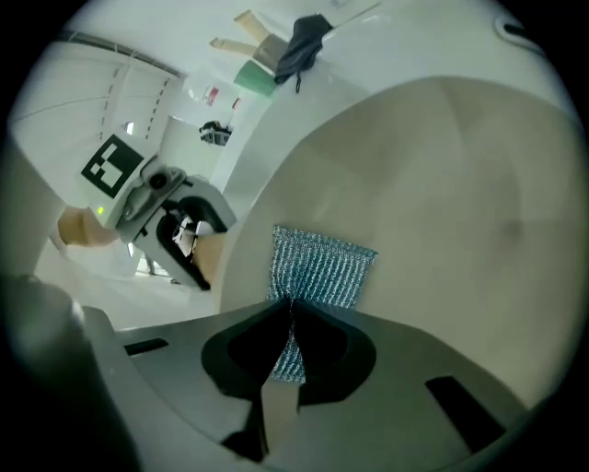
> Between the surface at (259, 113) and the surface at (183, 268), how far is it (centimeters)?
about 30.4 centimeters
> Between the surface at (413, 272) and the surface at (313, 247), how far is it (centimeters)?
about 9.0 centimeters
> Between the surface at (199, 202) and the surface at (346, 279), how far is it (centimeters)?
about 17.3 centimeters
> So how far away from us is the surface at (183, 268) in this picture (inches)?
about 4.7 inches
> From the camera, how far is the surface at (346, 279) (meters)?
about 0.115 meters
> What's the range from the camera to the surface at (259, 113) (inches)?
about 9.0 inches
